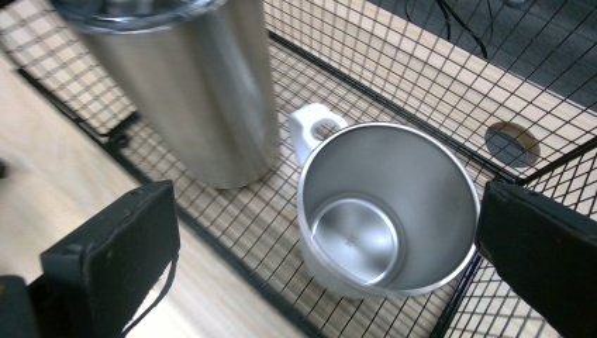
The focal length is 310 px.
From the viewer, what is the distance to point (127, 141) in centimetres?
28.5

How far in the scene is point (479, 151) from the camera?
0.922 ft

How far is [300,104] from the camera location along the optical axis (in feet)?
0.997

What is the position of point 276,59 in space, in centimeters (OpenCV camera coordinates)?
(-2.3, -11.7, 33.0)

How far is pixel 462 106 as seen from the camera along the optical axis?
0.303m

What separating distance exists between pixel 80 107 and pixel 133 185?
4.37 inches

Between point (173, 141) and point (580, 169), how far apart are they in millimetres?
344

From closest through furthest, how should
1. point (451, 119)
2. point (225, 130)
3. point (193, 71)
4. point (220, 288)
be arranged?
point (193, 71) → point (225, 130) → point (220, 288) → point (451, 119)

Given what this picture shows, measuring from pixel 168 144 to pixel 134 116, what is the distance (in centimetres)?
12.9

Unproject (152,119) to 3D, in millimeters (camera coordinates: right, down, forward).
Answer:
(-79, -27, 165)

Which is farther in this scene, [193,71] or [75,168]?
[75,168]

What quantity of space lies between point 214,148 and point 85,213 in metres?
0.156

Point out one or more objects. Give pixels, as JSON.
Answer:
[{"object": "steel mug", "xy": [386, 211]}, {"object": "white handle", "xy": [313, 131]}]

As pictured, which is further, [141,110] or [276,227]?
[276,227]

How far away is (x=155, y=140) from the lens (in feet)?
0.939

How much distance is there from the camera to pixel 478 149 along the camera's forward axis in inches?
10.84

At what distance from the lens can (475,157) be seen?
27.3cm

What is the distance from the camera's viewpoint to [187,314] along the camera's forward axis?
226 millimetres
